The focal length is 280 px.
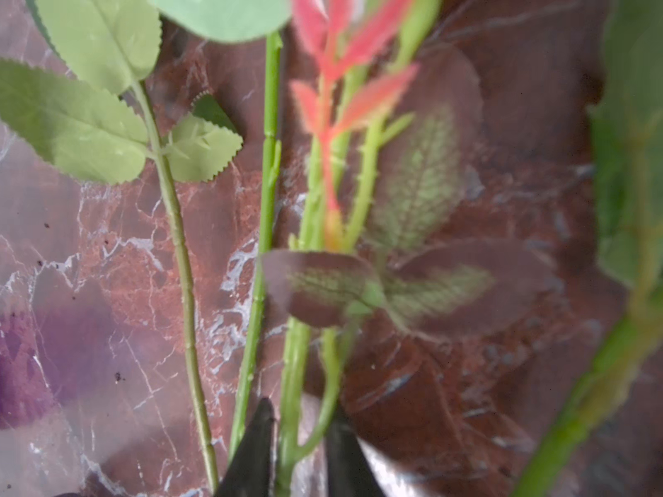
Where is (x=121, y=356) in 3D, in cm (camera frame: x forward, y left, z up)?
(14.2, 11.8, -5.6)

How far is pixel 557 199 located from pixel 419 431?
71 mm

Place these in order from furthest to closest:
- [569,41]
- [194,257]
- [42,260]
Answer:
[42,260] > [194,257] > [569,41]

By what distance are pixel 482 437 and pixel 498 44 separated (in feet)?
0.33

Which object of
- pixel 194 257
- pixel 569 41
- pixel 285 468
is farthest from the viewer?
pixel 194 257

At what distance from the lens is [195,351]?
0.399ft

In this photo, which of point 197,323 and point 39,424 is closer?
point 197,323

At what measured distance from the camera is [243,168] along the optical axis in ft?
0.36

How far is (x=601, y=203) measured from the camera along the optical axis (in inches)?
2.90

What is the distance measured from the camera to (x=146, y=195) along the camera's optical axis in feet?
0.42

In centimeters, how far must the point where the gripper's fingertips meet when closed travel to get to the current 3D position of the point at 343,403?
1.6

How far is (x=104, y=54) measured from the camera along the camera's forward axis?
0.300 ft

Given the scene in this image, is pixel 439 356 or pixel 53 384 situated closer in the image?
pixel 439 356

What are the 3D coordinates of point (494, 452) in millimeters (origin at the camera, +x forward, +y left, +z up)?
(83, -44, -53)

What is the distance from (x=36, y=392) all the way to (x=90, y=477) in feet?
0.27

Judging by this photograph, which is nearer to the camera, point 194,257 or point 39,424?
point 194,257

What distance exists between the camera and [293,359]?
10.2 centimetres

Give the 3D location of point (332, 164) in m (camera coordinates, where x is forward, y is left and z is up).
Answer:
(0.088, 0.000, 0.025)

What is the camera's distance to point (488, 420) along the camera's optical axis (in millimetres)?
83

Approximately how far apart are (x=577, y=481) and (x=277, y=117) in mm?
130

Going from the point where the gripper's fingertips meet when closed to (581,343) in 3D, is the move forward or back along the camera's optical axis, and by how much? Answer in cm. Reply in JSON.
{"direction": "back", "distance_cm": 1.8}

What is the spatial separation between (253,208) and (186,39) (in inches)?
3.16

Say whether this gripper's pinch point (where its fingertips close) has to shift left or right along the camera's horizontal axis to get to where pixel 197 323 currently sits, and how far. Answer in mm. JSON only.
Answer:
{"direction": "left", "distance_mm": 50}

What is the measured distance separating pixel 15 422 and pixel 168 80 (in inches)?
11.42

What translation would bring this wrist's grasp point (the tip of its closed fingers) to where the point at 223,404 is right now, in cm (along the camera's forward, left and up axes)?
(2.3, 3.6, -1.3)

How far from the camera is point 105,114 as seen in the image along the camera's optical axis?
0.09 meters

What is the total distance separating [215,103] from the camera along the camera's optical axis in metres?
0.11
